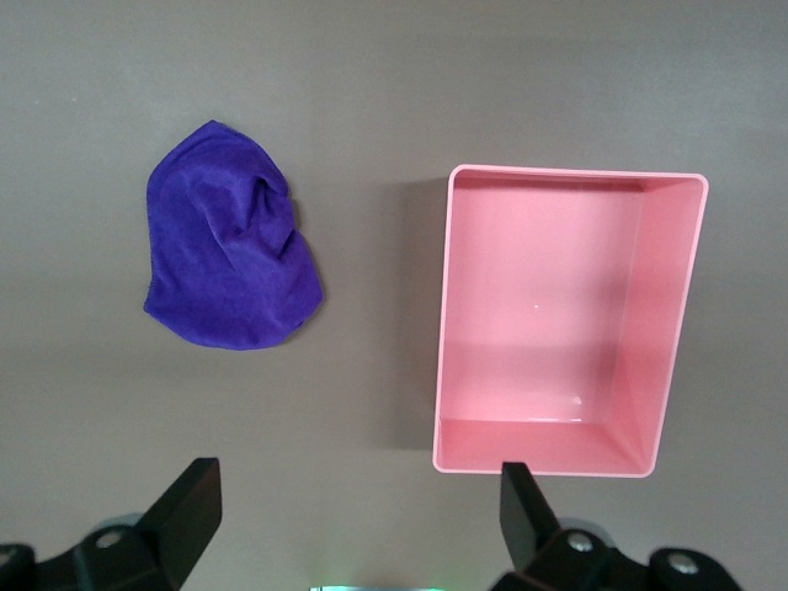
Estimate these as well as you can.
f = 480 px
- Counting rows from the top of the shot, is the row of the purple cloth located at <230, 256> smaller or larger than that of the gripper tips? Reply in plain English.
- The row number is smaller for the purple cloth located at <230, 256>.
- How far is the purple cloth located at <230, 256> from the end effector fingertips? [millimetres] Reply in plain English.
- The distance separating the purple cloth located at <230, 256> from the fingertips is 424 mm.
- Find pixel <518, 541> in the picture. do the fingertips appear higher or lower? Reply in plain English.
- The fingertips are higher in the picture.
